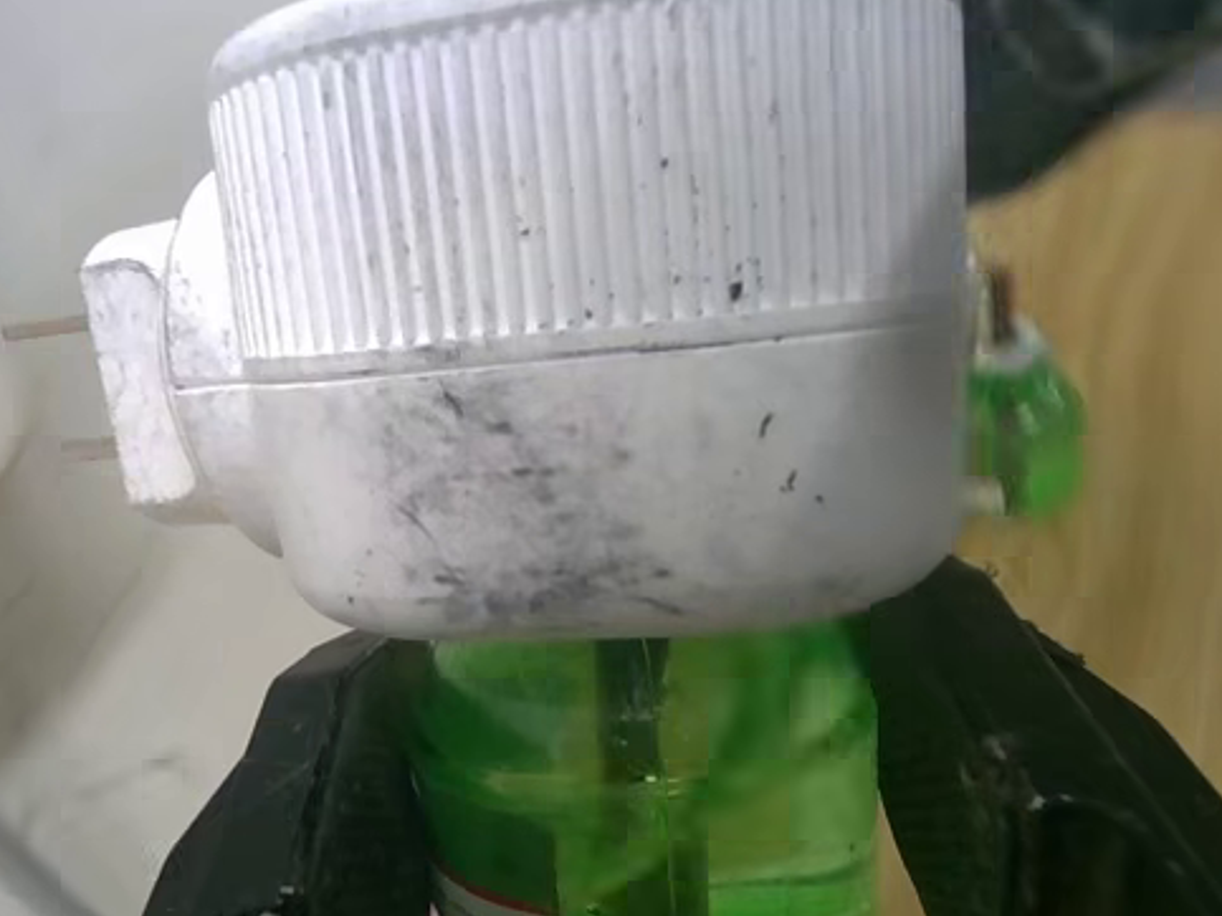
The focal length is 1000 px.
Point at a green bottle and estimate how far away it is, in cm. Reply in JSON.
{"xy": [646, 864], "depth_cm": 8.0}
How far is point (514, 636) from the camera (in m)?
0.062
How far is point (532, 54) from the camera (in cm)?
5.4
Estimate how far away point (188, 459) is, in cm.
7.6
